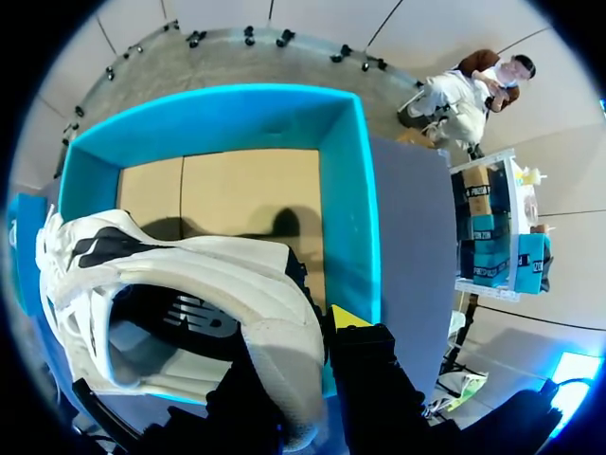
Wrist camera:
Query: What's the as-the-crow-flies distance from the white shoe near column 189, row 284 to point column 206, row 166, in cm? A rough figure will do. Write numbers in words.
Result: twenty-four centimetres
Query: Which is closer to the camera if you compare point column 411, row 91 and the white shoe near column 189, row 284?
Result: the white shoe near column 189, row 284
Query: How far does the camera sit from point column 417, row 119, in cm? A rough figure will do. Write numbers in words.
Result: one hundred twenty-one centimetres
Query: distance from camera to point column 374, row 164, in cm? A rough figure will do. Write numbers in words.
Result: thirty-two centimetres
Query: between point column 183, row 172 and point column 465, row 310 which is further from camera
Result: point column 465, row 310
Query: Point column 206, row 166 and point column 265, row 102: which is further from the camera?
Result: point column 206, row 166
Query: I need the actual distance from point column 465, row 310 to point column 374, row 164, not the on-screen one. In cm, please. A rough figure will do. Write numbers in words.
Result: one hundred ninety-three centimetres
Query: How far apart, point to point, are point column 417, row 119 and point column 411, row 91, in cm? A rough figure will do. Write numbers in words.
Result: fifty centimetres
